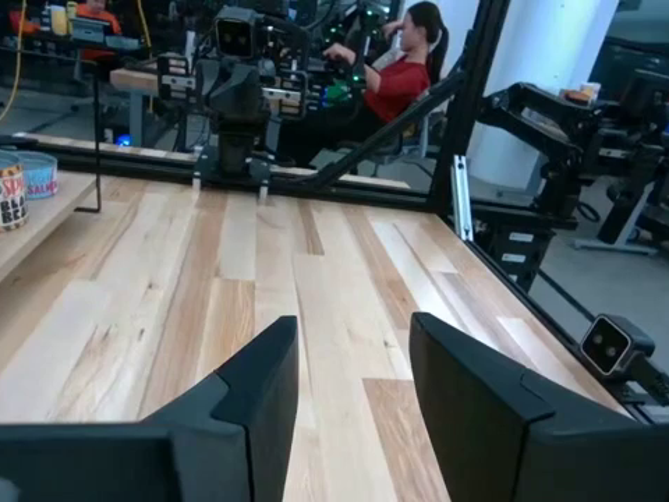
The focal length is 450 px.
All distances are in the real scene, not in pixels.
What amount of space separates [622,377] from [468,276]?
0.703 feet

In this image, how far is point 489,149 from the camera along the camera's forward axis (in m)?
4.18

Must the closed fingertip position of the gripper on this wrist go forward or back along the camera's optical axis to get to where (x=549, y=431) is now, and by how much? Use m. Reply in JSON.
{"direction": "back", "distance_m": 0.053}

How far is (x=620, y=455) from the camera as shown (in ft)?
0.14

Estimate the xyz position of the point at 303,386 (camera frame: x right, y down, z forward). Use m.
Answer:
(-0.025, 0.106, 0.349)

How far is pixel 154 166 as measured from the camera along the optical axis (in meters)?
0.73

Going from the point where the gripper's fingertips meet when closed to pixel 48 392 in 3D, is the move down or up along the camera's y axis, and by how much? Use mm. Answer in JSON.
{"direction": "down", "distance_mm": 76}

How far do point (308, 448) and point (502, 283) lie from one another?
1.282 feet

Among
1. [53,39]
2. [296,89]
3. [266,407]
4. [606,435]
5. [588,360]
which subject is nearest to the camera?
[606,435]

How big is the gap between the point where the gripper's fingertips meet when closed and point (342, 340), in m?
0.31

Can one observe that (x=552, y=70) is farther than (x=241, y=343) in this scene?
Yes

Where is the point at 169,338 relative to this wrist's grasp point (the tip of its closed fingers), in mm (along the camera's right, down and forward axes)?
(-144, 53, 262)

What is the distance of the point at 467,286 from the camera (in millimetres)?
569

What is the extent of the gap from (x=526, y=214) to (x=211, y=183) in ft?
1.90

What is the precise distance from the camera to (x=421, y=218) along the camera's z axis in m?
0.79

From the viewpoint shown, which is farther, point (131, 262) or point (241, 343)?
point (131, 262)

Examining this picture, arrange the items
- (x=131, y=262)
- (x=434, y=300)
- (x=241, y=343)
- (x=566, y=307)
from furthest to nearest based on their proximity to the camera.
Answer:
(x=566, y=307) > (x=434, y=300) > (x=131, y=262) > (x=241, y=343)

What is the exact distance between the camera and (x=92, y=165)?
2.296ft

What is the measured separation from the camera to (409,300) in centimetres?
51.0

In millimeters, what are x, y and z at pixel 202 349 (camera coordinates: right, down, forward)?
(-109, 81, 367)

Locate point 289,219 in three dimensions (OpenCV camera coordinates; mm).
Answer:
(-68, -46, 670)

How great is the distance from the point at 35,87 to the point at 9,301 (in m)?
4.43

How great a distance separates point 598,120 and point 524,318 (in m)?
0.42

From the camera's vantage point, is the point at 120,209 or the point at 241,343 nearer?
the point at 241,343

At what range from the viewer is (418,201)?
826mm

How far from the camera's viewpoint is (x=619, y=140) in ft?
2.44

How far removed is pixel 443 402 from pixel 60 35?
3655 millimetres
